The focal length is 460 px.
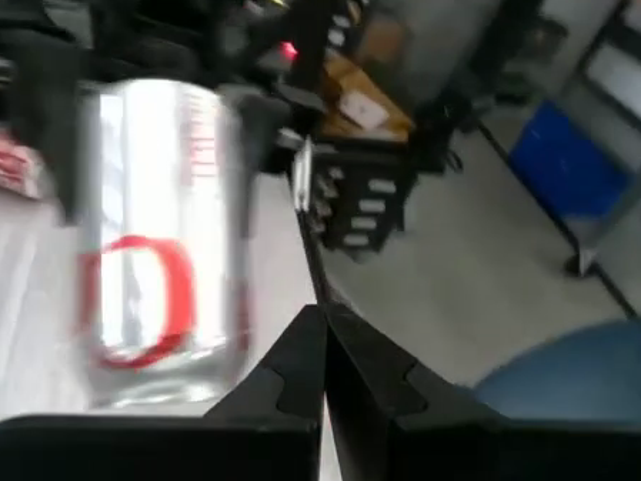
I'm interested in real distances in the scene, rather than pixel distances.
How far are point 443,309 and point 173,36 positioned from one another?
164.5 cm

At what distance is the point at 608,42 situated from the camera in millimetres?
2548

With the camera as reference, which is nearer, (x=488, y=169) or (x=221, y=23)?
(x=221, y=23)

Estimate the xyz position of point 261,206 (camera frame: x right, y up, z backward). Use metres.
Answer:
(-0.083, 0.048, -0.642)

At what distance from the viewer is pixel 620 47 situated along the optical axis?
2493 millimetres

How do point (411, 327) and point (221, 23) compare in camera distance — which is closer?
point (221, 23)

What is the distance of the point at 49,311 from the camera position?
444mm

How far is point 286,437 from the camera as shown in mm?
34

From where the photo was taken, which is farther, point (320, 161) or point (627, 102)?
point (627, 102)

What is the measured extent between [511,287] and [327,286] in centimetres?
155.2

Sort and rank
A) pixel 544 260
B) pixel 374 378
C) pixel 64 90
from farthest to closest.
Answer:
pixel 544 260 > pixel 64 90 > pixel 374 378

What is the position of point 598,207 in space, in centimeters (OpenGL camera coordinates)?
(124.9, 14.8, -220.5)

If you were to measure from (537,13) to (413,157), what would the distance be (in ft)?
0.85

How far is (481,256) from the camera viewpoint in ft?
6.62

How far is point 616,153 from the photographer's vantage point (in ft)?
7.11

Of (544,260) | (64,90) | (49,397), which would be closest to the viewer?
(64,90)

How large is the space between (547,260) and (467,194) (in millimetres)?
473

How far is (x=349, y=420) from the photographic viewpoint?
3.16 inches

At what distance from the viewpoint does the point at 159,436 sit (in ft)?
0.11

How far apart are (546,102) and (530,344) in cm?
136.8

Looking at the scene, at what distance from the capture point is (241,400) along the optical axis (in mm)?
61

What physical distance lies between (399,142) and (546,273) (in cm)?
151.1

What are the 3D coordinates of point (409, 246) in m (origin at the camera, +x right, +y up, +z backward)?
(0.359, -0.024, -1.952)
